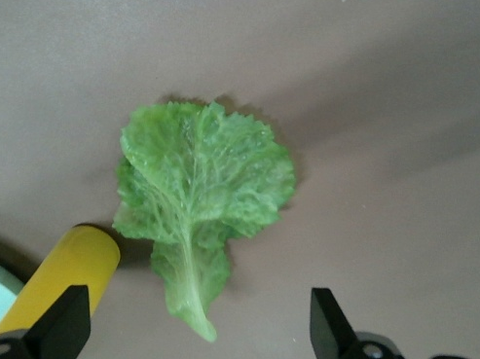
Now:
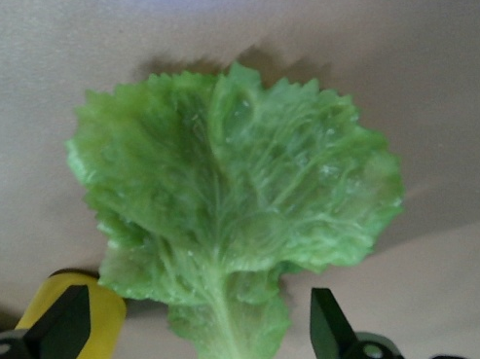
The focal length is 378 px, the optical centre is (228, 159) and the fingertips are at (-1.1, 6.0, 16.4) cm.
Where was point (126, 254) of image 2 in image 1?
[131, 211]
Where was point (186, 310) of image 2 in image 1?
[165, 249]
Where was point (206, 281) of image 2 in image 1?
[181, 226]
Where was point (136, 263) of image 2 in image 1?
[137, 217]
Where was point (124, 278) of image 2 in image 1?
[128, 225]
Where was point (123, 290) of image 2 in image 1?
[127, 231]
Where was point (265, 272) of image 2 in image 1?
[217, 231]
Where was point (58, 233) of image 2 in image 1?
[87, 196]
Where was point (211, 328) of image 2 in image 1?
[179, 264]
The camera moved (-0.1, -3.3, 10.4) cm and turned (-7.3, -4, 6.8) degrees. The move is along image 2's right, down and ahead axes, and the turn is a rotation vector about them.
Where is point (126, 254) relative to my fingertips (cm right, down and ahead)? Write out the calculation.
Same point in image 1: (131, 211)
Lens distortion: small
Without the rotation = (131, 211) rotated by (7.3, 4, -6.8) degrees = (163, 171)
Disparity in y = 171 - 254 = -83 px
Pixels from centre = 171 - 159 = 12 px
Depth = (focal length * move down - pixels from centre * move ahead) / disparity = (378 * (-3.3) - 12 * 10.4) / (-83) = (-1247.4 - 124.8) / (-83) = -1372.2 / (-83) = 16.5 cm
Right of the camera = (x - centre x) * depth / focal length = (126 - 228) * 16.5 / 378 = -4.5 cm
Down from the camera = (y - centre y) * depth / focal length = (254 - 159) * 16.5 / 378 = 4.1 cm
Offset = (right, down, depth) - fingertips = (-4.5, 4.1, 16.5) - (-1.1, 6.0, 16.4) = (-3.4, -1.9, 0.1) cm
If I closed now, would that point be between the fingertips? maybe
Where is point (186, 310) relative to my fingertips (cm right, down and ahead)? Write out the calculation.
Same point in image 1: (165, 249)
Lens distortion: small
Without the rotation = (165, 249) rotated by (7.3, 4, -6.8) degrees = (201, 204)
Disparity in y = 204 - 310 = -106 px
Pixels from centre = 204 - 159 = 45 px
Depth = (focal length * move down - pixels from centre * move ahead) / disparity = (378 * (-3.3) - 45 * 10.4) / (-106) = (-1247.4 - 468) / (-106) = -1715.4 / (-106) = 16.2 cm
Right of the camera = (x - centre x) * depth / focal length = (186 - 228) * 16.2 / 378 = -1.8 cm
Down from the camera = (y - centre y) * depth / focal length = (310 - 159) * 16.2 / 378 = 6.5 cm
Offset = (right, down, depth) - fingertips = (-1.8, 6.5, 16.2) - (-1.1, 6.0, 16.4) = (-0.7, 0.5, -0.2) cm
If I closed now, would that point be between the fingertips? yes
